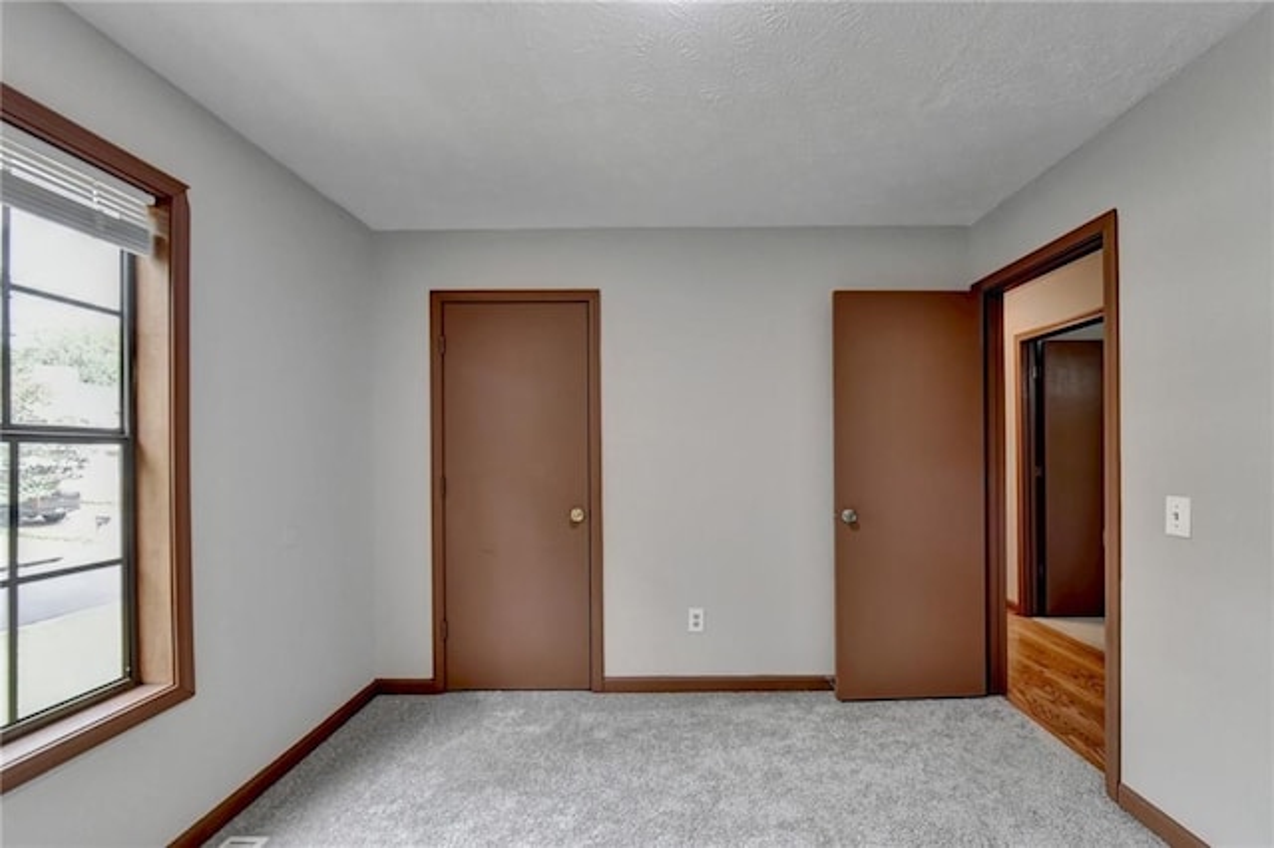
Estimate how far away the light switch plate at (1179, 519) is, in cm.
186.8
